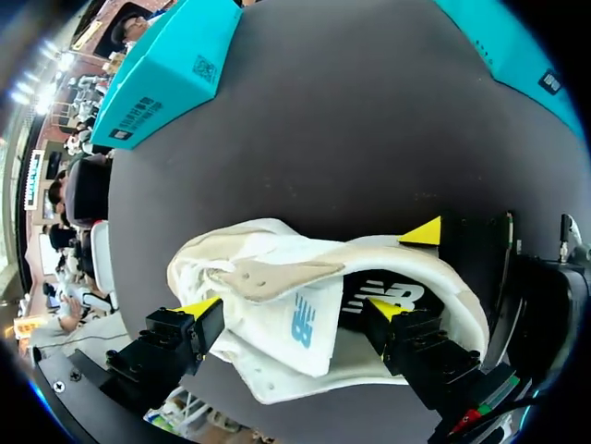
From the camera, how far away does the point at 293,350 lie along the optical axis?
9.0cm

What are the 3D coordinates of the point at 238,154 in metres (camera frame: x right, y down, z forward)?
(-0.066, -0.086, 0.217)

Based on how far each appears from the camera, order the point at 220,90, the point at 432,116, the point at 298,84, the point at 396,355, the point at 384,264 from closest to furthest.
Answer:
the point at 396,355, the point at 384,264, the point at 432,116, the point at 298,84, the point at 220,90

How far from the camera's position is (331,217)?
179mm

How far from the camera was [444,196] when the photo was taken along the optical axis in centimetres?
13.7

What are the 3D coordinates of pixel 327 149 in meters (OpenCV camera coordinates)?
(0.033, -0.075, 0.178)

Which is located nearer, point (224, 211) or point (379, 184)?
point (379, 184)

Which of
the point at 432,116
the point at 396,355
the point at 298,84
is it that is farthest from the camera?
the point at 298,84

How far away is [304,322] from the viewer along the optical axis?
0.091 metres

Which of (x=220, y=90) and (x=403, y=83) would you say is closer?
(x=403, y=83)

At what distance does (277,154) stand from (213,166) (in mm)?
94

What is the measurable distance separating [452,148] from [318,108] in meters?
0.144

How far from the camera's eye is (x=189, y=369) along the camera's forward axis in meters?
0.057

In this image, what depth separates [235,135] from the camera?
21.9 cm

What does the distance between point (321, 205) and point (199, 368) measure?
0.380 meters

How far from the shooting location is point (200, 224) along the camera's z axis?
24.4 cm

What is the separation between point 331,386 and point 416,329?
63mm

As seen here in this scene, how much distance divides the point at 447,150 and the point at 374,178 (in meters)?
0.084

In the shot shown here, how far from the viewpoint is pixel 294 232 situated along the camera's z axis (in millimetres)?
183

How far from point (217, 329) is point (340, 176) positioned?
0.518 feet

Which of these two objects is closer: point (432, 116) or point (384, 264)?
point (384, 264)

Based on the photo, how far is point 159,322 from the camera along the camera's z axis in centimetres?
6.1

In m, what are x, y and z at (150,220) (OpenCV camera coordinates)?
(-0.276, -0.011, 0.304)
